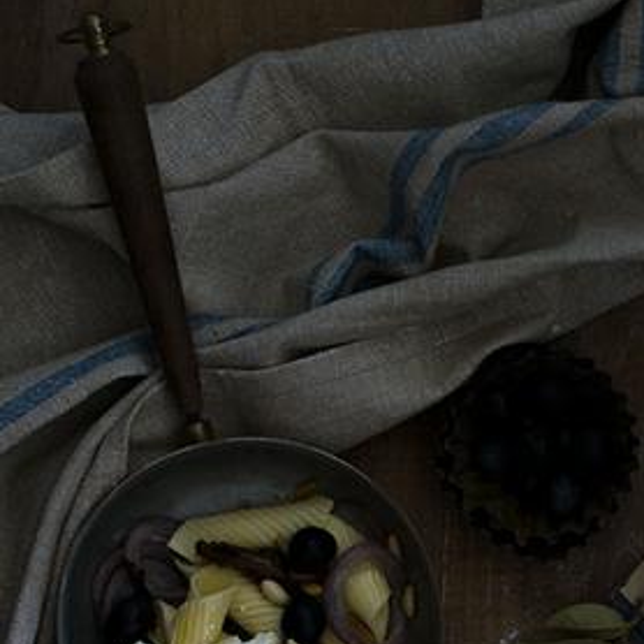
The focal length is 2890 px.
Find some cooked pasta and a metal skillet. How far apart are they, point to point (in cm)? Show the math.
Cooked pasta: at (251, 527), depth ≈ 113.3 cm
Metal skillet: at (205, 473), depth ≈ 115.6 cm
Gap in the image plane ≈ 3.1 cm
Depth gap = 115.6 - 113.3 = 2.3 cm
Distance = sqrt(gap in the image plane^2 + depth gap^2) = sqrt(3.1^2 + 2.3^2) = 3.9 cm
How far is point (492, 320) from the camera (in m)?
1.148
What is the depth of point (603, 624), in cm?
115.3
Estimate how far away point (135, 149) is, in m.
1.094
